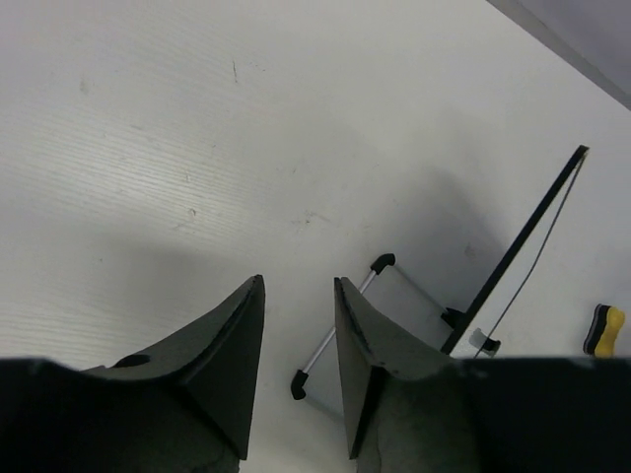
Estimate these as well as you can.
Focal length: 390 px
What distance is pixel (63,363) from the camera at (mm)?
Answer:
269 mm
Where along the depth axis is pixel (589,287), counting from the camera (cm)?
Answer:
50.8 cm
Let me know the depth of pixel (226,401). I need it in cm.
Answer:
9.2 cm
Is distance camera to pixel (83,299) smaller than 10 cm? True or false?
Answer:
False
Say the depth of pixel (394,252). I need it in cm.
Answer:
37.9 cm
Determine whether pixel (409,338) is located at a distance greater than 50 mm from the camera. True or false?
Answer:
True
